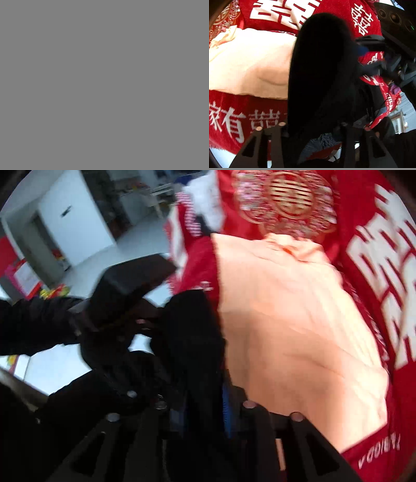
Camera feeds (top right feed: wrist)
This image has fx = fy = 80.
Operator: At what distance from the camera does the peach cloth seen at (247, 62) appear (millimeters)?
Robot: 139mm
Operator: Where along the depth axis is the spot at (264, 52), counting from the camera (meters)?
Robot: 0.182m
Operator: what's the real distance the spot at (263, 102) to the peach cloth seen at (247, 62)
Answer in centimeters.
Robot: 11.3cm
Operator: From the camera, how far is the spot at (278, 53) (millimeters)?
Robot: 206mm
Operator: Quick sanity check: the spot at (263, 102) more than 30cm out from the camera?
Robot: no
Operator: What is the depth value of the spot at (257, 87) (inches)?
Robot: 5.0in
